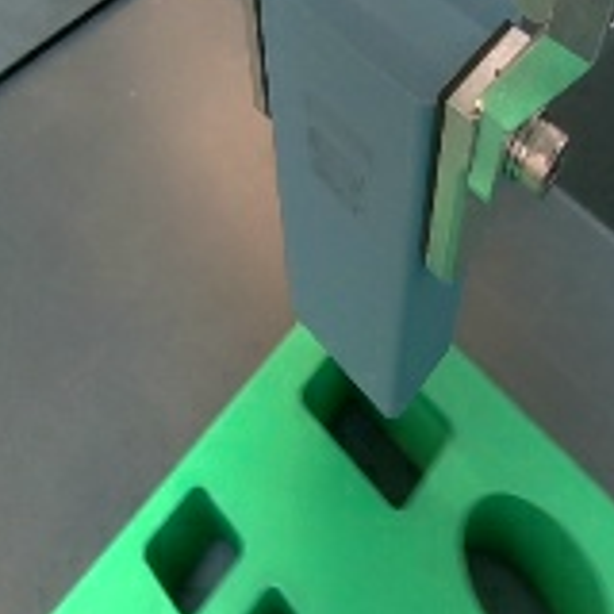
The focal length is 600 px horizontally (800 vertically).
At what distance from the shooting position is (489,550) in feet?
0.811

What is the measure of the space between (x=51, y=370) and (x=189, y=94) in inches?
6.05

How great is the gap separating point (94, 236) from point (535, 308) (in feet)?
0.779

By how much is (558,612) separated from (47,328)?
0.256m

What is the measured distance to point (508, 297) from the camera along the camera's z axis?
30.4 cm

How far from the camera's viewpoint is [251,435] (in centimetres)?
22.8

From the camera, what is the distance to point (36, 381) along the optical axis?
0.977 feet

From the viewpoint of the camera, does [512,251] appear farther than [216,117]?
No

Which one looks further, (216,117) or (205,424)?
(216,117)

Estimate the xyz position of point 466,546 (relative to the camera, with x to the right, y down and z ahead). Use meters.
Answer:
(0.065, 0.074, 0.245)

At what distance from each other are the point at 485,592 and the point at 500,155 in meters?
0.179

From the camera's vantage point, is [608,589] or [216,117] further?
[216,117]

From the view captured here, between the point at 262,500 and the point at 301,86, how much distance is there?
123mm

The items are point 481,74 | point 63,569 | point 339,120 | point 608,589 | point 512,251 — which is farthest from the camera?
point 512,251

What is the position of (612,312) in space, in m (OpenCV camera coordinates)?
(0.156, 0.002, 0.297)

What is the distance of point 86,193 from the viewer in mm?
345

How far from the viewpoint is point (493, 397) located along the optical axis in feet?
0.750

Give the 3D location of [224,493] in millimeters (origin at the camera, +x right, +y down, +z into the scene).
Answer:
(-30, 50, 219)

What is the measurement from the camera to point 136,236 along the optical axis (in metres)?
0.332

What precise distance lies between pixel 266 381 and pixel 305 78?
0.398 feet

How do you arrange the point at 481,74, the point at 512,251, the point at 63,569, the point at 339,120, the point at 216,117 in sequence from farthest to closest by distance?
1. the point at 216,117
2. the point at 512,251
3. the point at 63,569
4. the point at 339,120
5. the point at 481,74

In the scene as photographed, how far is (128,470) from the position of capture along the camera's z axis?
277 mm

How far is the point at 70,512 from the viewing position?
270mm
